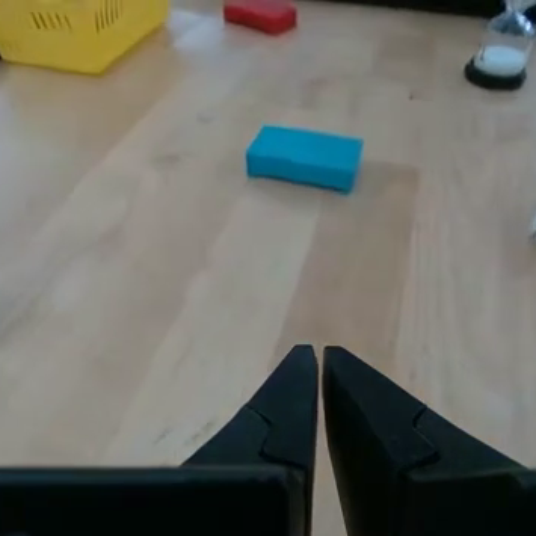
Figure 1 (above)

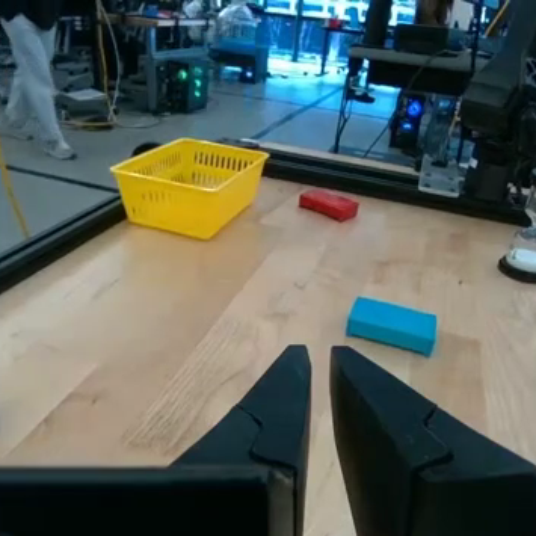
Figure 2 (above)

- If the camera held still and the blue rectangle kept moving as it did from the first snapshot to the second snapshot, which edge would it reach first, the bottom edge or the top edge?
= the bottom edge
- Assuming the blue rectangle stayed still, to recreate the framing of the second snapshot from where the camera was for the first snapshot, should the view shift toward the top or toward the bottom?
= toward the top
